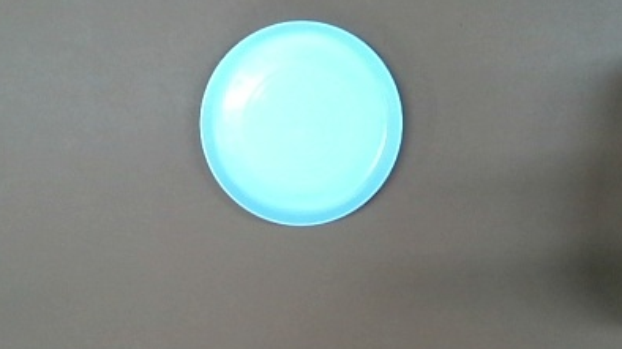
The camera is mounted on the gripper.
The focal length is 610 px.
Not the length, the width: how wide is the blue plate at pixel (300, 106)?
18.5 centimeters.

